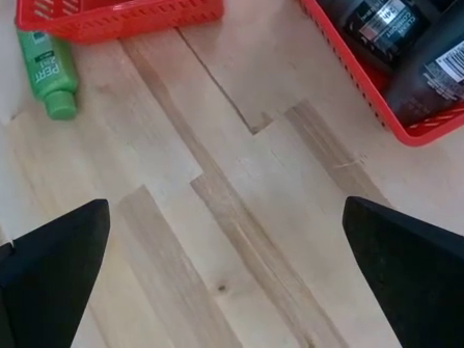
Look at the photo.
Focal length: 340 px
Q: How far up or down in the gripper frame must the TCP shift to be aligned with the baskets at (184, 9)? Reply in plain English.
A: To line the gripper up with the baskets at (184, 9) in its own frame, it must move 7.1 cm up.
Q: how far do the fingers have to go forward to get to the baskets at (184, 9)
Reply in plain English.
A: Looking down the gripper's axis, the fingertips are behind the baskets at (184, 9) by 15.4 cm.
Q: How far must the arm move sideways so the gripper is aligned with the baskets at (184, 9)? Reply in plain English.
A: Measured sideways from the fingers, the position of the baskets at (184, 9) is 2.3 cm left.
